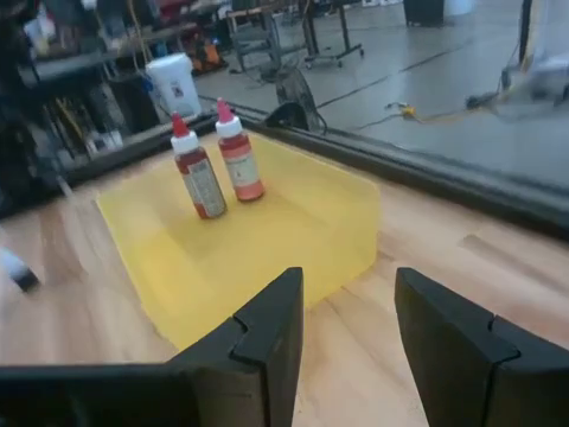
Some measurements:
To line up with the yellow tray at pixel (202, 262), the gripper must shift left.
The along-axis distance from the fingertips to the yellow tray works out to 24 cm.
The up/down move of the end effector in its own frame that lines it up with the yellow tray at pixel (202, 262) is 12 cm down.
